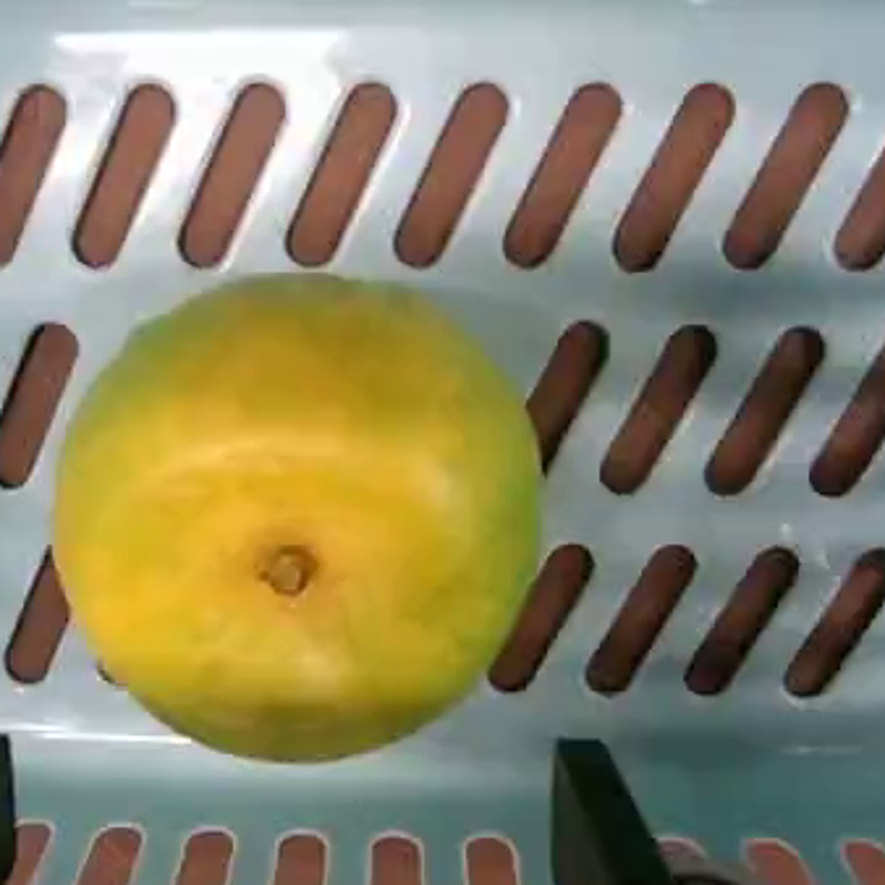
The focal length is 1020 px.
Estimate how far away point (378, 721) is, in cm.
15.8
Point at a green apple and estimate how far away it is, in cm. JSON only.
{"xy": [299, 517], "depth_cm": 14.6}
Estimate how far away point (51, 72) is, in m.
0.199
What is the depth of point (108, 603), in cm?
15.4
